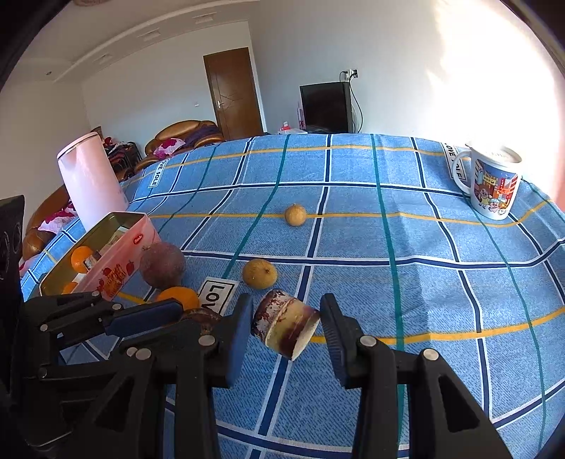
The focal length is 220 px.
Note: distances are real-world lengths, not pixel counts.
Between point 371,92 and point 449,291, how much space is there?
152.8cm

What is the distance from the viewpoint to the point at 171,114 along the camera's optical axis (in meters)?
3.084

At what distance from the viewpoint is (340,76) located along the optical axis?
1.265m

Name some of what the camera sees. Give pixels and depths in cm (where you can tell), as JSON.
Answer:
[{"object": "tall white cylinder", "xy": [90, 180]}, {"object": "table", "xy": [441, 282], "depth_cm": 15.4}]

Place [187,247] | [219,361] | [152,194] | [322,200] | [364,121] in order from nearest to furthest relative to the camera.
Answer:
[219,361], [187,247], [322,200], [152,194], [364,121]

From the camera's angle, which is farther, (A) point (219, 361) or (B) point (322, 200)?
(B) point (322, 200)

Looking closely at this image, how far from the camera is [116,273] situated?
0.655 ft

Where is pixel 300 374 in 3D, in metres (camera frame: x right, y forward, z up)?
(0.010, 0.123, -0.085)

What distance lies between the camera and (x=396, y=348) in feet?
0.392

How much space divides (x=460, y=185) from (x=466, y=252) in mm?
148

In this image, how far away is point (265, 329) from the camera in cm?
10.5

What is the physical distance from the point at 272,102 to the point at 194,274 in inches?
148.56

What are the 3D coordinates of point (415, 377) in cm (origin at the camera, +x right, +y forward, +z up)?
(4.9, 5.9, -5.1)

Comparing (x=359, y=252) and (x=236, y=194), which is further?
(x=236, y=194)

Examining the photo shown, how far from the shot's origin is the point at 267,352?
139 millimetres

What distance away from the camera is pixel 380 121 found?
3.947 feet

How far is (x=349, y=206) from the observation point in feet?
0.866

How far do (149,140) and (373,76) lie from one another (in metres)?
3.886
